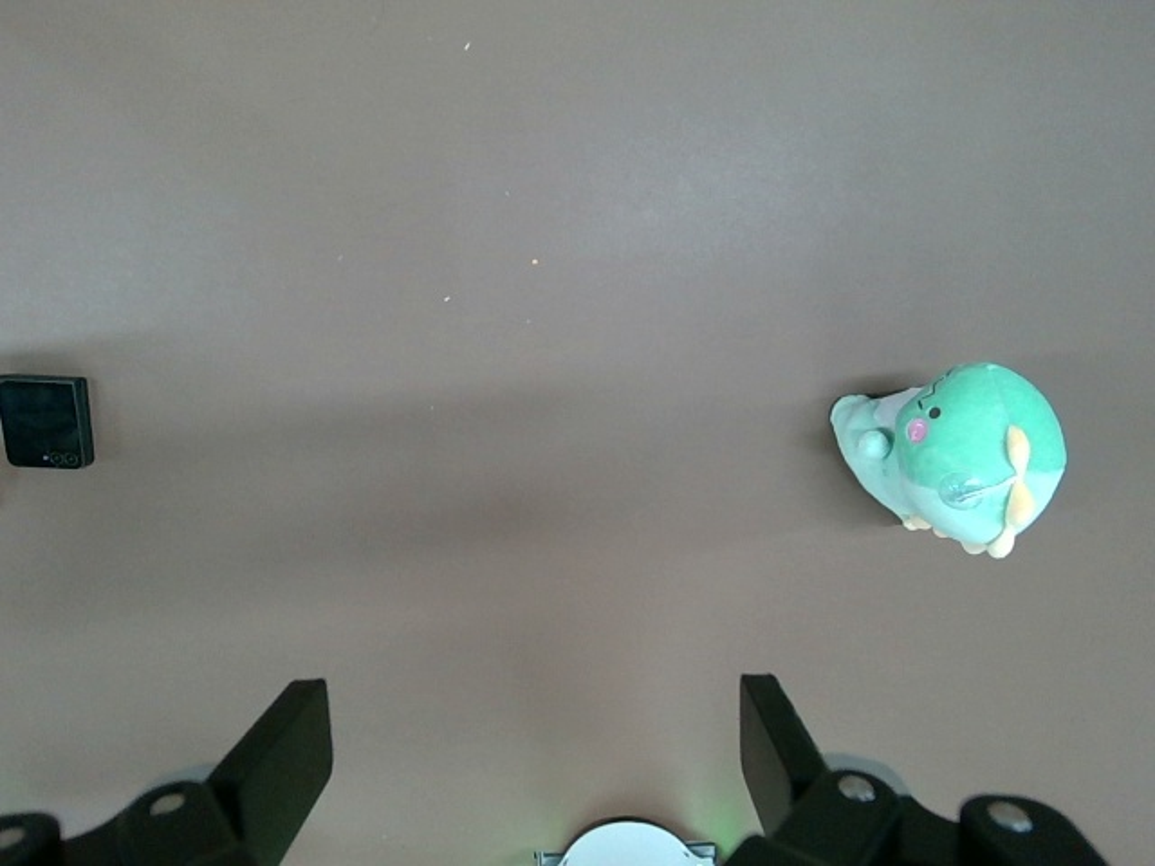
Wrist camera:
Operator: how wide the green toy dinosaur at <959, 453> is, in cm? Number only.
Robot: 15.3
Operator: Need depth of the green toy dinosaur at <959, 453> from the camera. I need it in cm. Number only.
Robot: 46.0
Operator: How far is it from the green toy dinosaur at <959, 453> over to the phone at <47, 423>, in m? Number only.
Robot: 0.757
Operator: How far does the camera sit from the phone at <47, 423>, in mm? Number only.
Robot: 630
